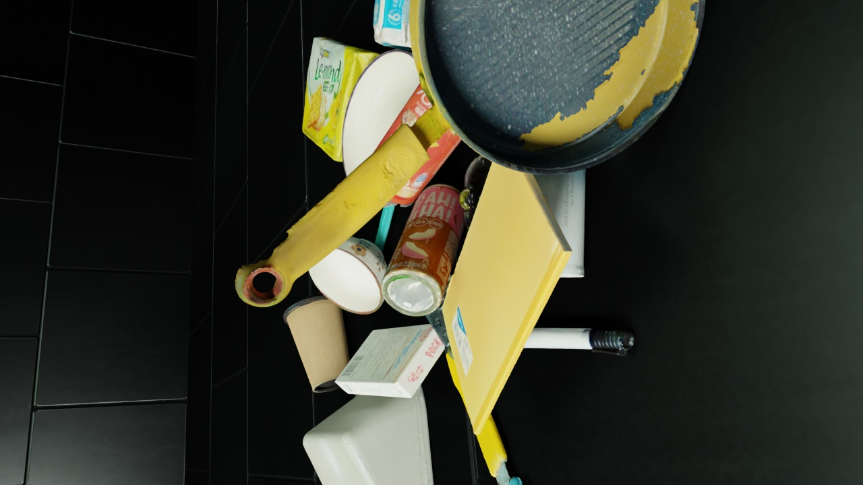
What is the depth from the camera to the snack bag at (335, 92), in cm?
93.4
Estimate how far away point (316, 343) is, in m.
0.89
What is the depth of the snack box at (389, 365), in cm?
71.2
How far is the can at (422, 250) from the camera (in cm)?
60.8
